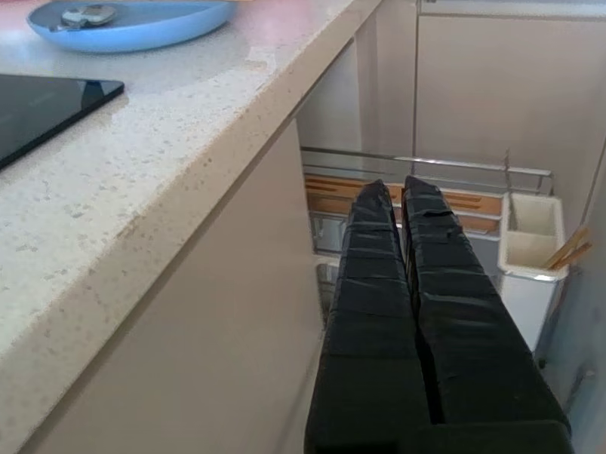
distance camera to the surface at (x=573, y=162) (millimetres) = 781
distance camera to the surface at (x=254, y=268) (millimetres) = 447
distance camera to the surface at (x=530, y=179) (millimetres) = 806
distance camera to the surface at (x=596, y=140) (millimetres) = 747
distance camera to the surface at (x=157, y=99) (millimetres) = 359
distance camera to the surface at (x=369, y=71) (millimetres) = 769
